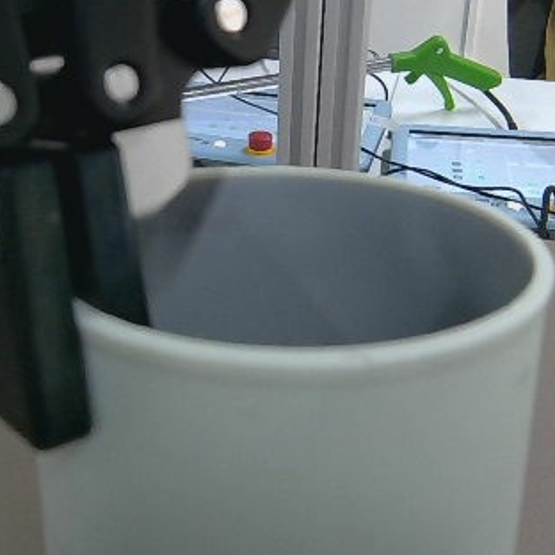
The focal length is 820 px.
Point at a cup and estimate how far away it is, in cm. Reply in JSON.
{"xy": [317, 415], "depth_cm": 11.1}
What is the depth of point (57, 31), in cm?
12.8
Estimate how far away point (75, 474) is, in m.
0.132
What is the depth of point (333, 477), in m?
0.114
